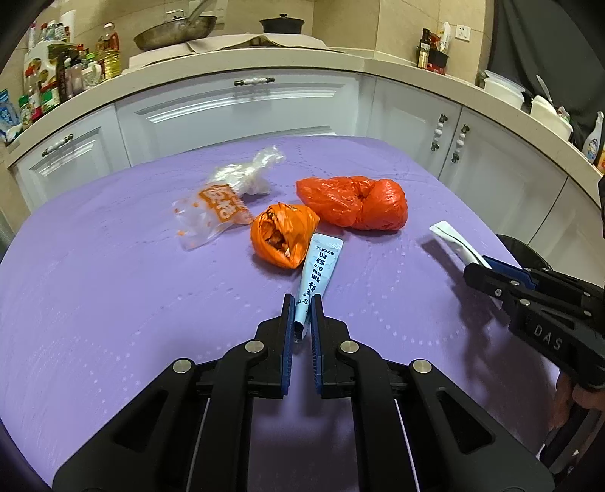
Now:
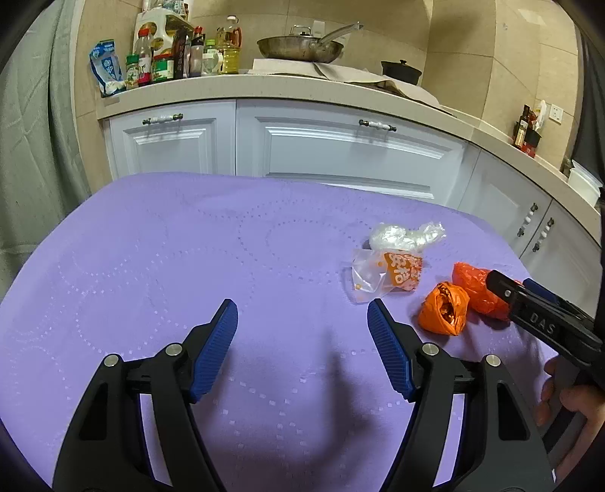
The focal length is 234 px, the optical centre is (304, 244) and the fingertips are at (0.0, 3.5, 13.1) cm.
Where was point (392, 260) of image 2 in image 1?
[210, 197]
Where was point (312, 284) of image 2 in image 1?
[152, 244]
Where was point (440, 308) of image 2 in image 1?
[270, 237]
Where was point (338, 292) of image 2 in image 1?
[174, 244]
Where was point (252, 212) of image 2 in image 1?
[118, 200]
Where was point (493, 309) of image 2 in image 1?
[358, 219]
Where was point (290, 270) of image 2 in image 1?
[138, 238]
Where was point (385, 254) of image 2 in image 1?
[199, 194]
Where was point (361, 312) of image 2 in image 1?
[193, 257]
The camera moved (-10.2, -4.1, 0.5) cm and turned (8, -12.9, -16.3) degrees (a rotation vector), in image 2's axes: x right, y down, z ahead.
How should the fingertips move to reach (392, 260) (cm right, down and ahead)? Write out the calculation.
Same point in image 1: (210, 197)
Lens distortion: too large to triangulate
Estimated depth ≈ 19.4 cm
Right of the camera ≈ 7.7 cm
Down from the camera ≈ 1.4 cm
Offset = (right, down, depth) - fingertips = (7.7, 1.4, 19.4) - (0.0, 3.5, 13.1) = (7.7, -2.1, 6.3) cm
Is that point where the fingertips would close? no
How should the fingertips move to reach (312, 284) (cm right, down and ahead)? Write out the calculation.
Same point in image 1: (152, 244)
Lens distortion: too large to triangulate
Estimated depth ≈ 20.8 cm
Right of the camera = (x - centre x) * depth / focal length = (312 - 304) * 20.8 / 234 = 0.7 cm
Down from the camera = (y - centre y) * depth / focal length = (284 - 244) * 20.8 / 234 = 3.6 cm
Offset = (right, down, depth) - fingertips = (0.7, 3.6, 20.8) - (0.0, 3.5, 13.1) = (0.7, 0.1, 7.7) cm
Is that point where the fingertips would close? no
